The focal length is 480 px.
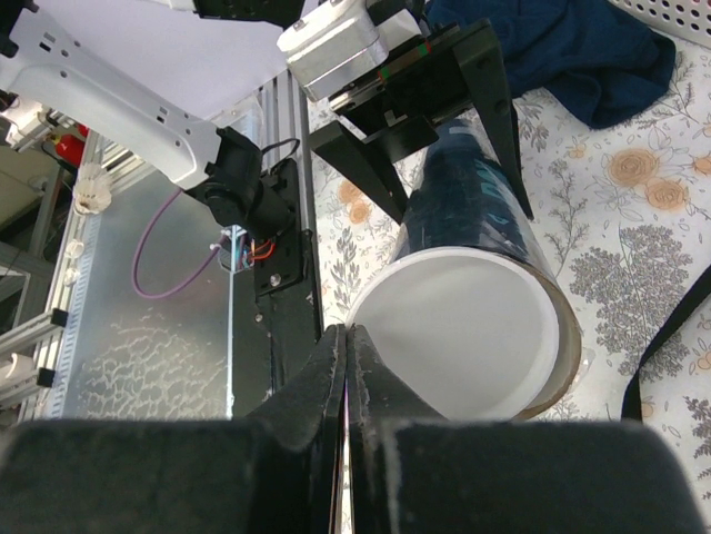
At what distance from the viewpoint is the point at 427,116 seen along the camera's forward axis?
11.97 inches

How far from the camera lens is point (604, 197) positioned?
17.04 inches

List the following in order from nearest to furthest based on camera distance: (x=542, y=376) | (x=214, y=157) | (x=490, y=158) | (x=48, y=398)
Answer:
(x=542, y=376)
(x=490, y=158)
(x=214, y=157)
(x=48, y=398)

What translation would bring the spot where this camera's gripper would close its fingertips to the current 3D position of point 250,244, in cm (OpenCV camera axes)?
(-14.0, -5.1, 49.9)

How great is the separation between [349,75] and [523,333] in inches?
5.56

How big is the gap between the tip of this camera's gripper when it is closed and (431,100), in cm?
18.9

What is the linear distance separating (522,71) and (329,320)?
1.106 feet

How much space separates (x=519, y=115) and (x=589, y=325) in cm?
24.5

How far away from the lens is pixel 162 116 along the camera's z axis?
466 mm

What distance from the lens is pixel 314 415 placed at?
0.08 m

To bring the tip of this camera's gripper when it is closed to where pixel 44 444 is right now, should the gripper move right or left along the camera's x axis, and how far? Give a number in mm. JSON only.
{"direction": "left", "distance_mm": 19}

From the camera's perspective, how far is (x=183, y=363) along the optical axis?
62.4cm

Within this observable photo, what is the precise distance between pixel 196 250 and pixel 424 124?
0.49m

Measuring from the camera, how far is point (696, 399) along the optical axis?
13.33 inches

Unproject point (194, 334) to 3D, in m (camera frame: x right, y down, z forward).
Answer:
(-0.214, 0.089, 0.635)

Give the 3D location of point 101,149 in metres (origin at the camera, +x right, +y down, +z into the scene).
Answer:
(-0.556, -0.256, 1.042)

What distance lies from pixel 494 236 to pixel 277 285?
45.2cm

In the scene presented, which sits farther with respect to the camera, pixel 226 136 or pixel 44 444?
pixel 226 136

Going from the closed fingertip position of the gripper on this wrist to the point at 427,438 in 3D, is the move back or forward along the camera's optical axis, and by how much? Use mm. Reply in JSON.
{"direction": "back", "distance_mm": 116}

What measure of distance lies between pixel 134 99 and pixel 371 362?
43.9cm

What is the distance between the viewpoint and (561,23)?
50.8 centimetres

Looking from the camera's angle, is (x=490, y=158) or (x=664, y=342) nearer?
(x=490, y=158)

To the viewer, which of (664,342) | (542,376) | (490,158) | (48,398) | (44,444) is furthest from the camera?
(48,398)

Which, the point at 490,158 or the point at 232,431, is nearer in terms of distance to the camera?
the point at 232,431

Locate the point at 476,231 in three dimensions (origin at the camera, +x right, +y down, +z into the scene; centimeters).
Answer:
(3.8, -1.1, 15.3)

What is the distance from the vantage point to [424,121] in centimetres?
30.8

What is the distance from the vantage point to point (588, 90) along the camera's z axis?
1.520 feet
